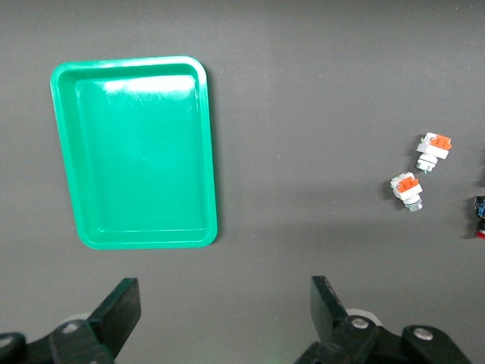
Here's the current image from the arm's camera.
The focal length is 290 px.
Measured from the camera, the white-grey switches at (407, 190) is 501 millimetres away.
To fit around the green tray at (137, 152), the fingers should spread 264 millimetres.
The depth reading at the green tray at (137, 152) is 534 millimetres.
